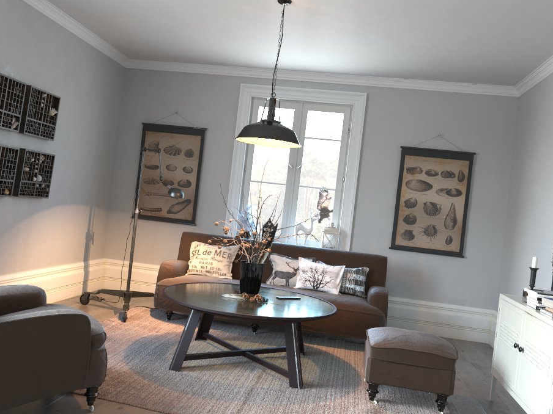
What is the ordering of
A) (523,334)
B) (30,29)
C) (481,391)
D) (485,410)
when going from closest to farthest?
(523,334), (485,410), (481,391), (30,29)

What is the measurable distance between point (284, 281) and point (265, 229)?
1081mm

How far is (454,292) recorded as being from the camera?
19.3ft

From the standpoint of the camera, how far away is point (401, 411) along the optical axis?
133 inches

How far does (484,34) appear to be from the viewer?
433 cm

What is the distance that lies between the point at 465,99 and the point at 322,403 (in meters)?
3.90

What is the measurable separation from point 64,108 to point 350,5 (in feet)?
9.58

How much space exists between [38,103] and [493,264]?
4.79 meters

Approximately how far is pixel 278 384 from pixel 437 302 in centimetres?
288

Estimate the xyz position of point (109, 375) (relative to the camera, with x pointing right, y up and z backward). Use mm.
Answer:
(-1051, -1066, -3404)

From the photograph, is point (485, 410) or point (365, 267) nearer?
point (485, 410)

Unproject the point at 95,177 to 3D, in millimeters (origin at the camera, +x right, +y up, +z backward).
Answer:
(-2020, 331, -6005)

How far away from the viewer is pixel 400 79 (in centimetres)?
594

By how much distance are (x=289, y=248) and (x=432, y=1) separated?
107 inches

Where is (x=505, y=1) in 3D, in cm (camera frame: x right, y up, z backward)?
(154, 139, -367)

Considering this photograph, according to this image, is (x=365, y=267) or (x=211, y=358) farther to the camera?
(x=365, y=267)

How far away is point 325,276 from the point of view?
16.9ft

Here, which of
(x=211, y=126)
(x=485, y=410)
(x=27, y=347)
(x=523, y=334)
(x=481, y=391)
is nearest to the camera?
(x=27, y=347)

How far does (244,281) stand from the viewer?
13.2 feet

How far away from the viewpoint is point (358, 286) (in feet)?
17.2

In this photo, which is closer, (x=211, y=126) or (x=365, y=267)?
(x=365, y=267)

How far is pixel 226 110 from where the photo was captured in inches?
247

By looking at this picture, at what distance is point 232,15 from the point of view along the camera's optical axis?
14.8ft
